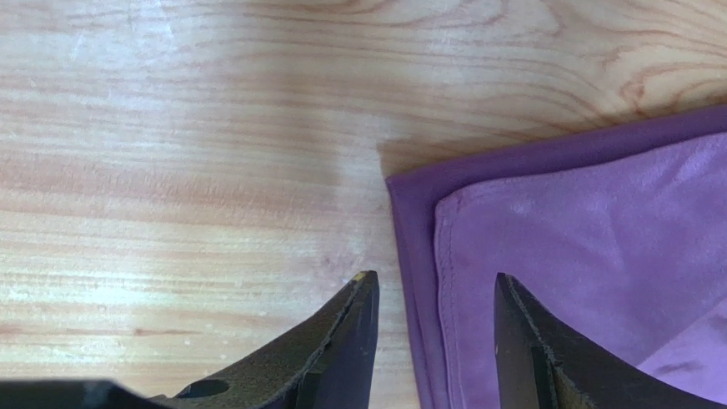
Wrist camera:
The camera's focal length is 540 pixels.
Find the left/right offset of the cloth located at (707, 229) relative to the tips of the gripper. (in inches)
Roughly 4.2 in right.
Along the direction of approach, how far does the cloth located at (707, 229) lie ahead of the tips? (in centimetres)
Estimated 5.4 cm.
